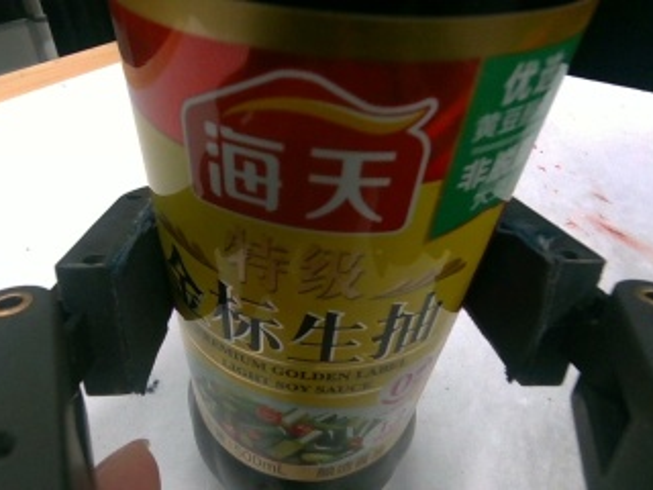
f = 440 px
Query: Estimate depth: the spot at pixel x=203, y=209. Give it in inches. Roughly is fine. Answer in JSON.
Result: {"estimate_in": 2}
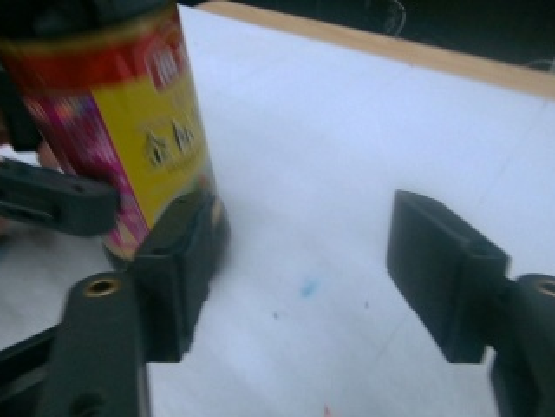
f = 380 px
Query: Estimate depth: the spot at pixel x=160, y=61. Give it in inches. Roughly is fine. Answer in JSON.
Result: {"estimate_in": 5}
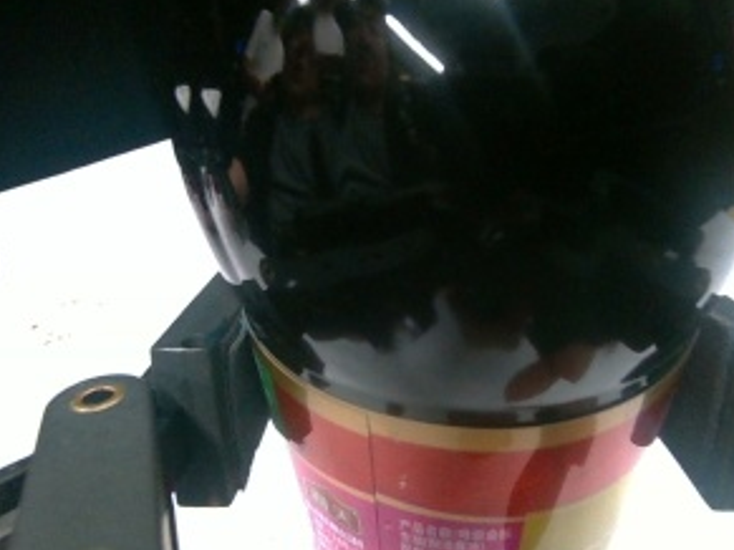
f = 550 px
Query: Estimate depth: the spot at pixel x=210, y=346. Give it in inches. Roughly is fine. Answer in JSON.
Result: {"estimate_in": 3}
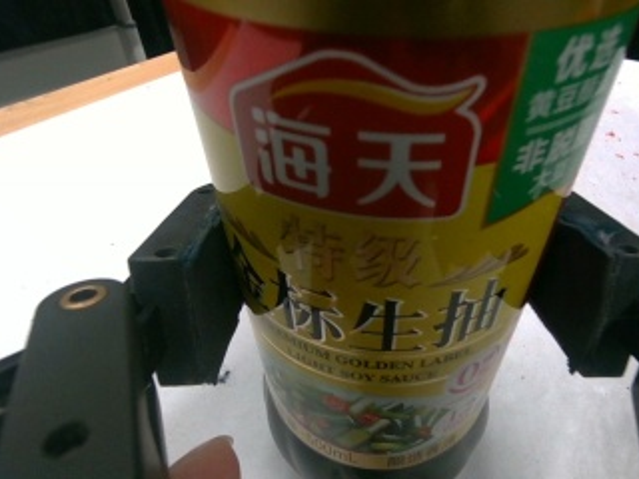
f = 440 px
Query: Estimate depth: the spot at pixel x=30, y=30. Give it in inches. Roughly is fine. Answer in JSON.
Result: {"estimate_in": 54}
